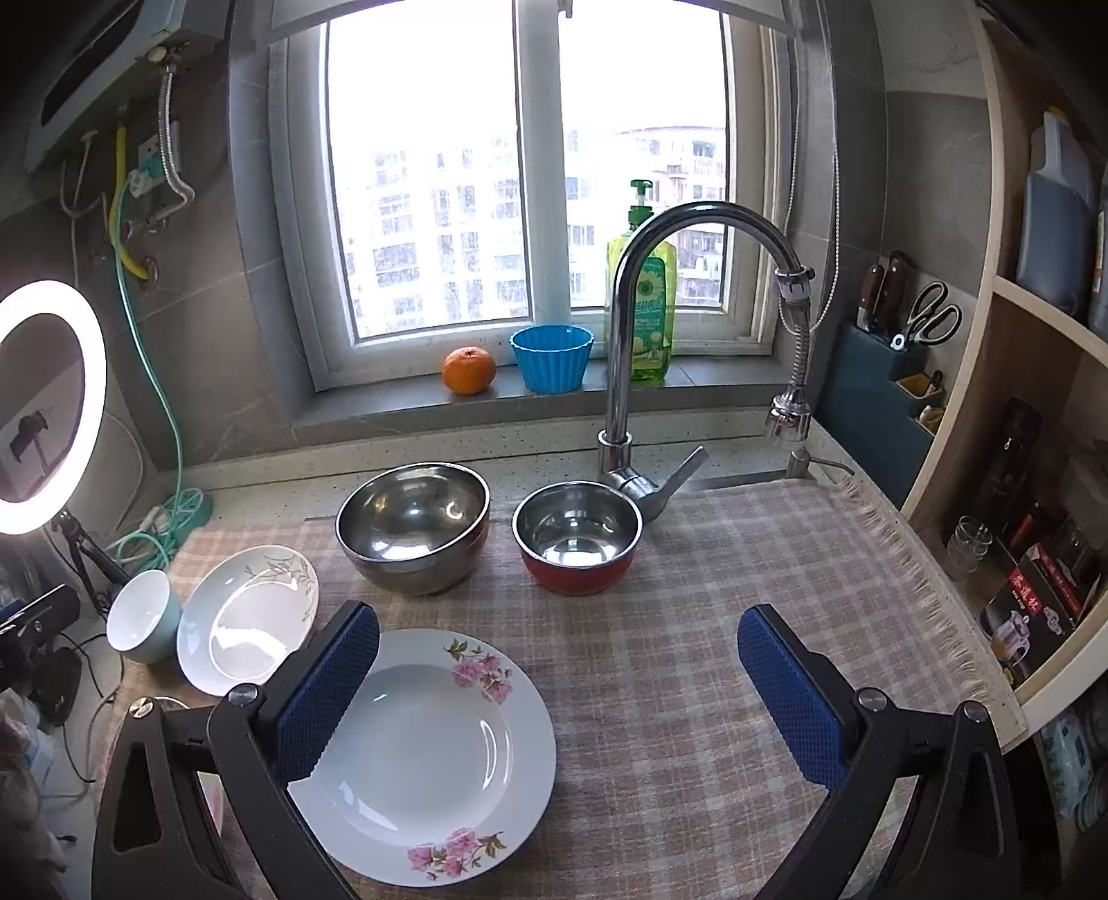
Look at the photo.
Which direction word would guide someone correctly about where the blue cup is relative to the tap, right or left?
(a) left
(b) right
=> a
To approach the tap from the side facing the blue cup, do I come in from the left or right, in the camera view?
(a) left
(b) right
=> a
